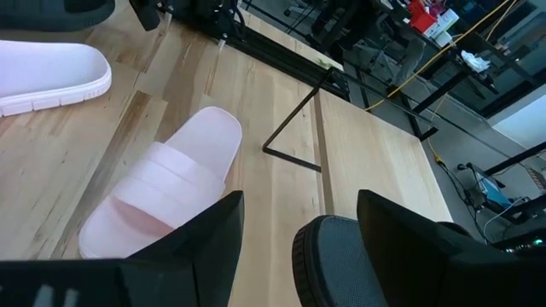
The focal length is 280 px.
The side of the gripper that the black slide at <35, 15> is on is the left.
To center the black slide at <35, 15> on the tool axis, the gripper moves 31 cm left and 10 cm up.
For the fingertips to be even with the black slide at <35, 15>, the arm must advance 28 cm.
